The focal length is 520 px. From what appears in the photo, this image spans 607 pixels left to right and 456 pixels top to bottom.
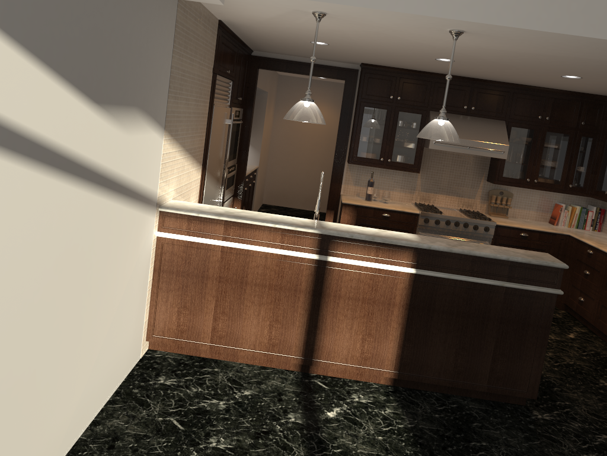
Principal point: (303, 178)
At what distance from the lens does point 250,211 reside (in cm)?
391

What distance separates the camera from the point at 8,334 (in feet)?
6.44

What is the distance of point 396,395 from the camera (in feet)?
12.1

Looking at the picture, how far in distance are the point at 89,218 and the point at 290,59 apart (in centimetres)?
466

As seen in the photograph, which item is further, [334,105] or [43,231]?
[334,105]

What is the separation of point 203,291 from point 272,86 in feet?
20.0

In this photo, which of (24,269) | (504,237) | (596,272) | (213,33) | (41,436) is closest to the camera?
(24,269)

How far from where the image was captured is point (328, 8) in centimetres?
357

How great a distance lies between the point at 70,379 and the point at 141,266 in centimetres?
97

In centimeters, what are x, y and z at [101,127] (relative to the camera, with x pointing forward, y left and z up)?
(253, 98, 25)

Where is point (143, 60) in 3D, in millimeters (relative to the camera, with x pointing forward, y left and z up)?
(2964, 905, 665)

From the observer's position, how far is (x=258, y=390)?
351cm

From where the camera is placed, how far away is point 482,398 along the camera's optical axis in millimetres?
3810

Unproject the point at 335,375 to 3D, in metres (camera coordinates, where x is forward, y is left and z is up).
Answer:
(3.84, -0.23, -1.44)

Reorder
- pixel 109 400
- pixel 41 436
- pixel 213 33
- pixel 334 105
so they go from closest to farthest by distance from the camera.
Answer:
1. pixel 41 436
2. pixel 109 400
3. pixel 213 33
4. pixel 334 105

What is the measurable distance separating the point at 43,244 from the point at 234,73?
3.92 m

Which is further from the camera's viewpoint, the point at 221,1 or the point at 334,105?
the point at 334,105

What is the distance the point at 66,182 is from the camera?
2.25 metres

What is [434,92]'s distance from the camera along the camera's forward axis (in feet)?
21.2

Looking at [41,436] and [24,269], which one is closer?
[24,269]

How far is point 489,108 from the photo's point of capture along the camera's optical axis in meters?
6.45

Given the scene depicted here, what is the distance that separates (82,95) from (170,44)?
123 cm

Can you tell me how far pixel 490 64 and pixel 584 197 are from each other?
9.34 feet
